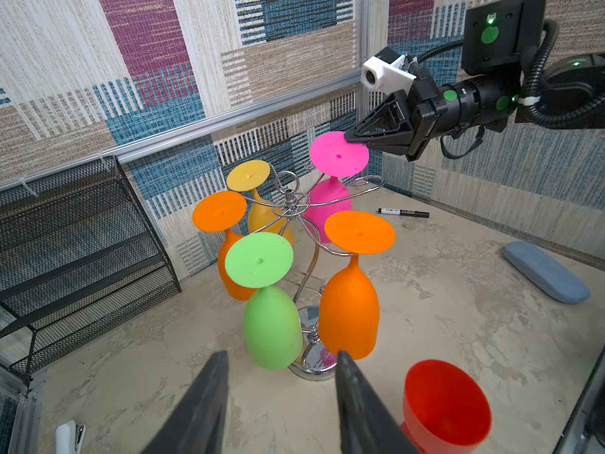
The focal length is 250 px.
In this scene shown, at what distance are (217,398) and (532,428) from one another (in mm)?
554

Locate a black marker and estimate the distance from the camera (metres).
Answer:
[403, 212], 0.837 metres

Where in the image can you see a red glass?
[445,405]

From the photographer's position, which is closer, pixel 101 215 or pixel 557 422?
pixel 557 422

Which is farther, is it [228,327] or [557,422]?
[228,327]

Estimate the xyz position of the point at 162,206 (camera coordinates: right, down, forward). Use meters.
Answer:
(-0.377, -0.052, 0.645)

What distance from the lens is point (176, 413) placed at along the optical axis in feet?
0.211

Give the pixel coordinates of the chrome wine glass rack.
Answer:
(290, 201)

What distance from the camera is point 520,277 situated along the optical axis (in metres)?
0.627

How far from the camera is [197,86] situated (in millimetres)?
582

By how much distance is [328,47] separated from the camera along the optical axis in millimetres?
776

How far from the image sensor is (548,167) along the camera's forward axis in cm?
64.9

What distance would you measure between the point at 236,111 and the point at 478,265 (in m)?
0.684

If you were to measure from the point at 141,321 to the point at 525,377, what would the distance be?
0.808m

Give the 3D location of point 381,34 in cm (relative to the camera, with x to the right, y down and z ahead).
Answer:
(23.8, -55.4, 79.0)

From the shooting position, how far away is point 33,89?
40.8 cm

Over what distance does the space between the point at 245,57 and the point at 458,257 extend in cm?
72.2

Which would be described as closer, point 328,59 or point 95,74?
point 95,74

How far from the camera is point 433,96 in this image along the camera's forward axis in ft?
0.980

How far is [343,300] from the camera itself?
321 mm
